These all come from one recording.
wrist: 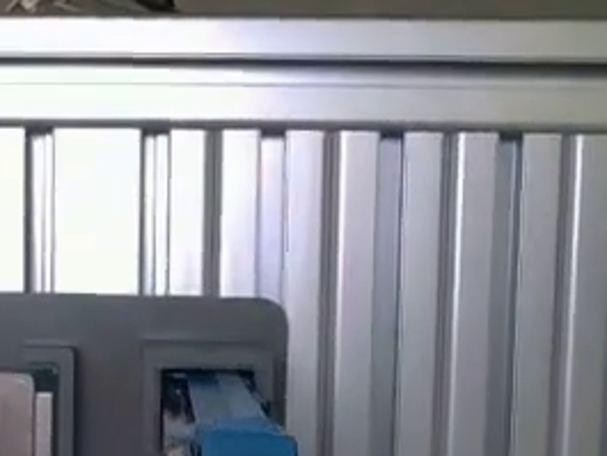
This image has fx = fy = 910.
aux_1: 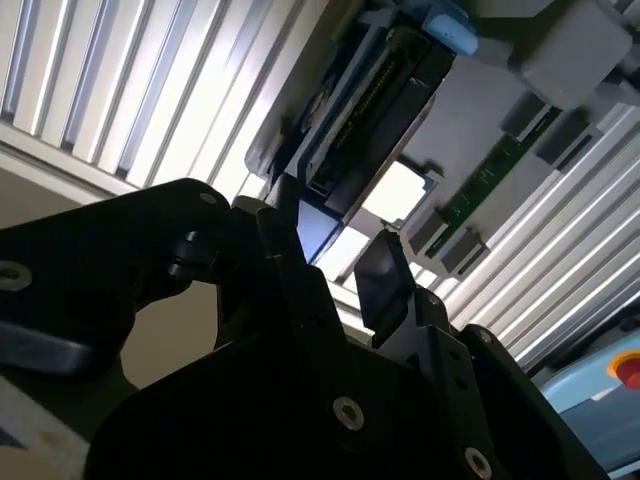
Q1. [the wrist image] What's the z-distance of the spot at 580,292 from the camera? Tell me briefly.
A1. Close to 33.0 centimetres.

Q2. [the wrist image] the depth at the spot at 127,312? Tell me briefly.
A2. Depth: 29.6 centimetres.

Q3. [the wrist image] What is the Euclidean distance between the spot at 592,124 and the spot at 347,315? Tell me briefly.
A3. 10.5 centimetres

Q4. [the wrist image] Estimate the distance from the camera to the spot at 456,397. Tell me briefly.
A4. 32.0 centimetres or so.

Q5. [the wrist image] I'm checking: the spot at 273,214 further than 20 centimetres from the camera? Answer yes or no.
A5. Yes.

